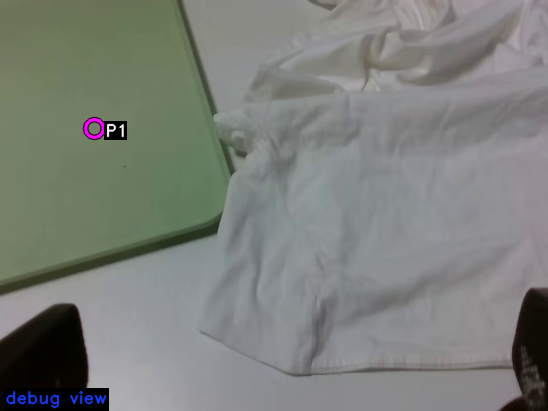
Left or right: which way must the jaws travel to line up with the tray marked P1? left
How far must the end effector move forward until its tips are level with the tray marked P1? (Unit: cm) 34.1
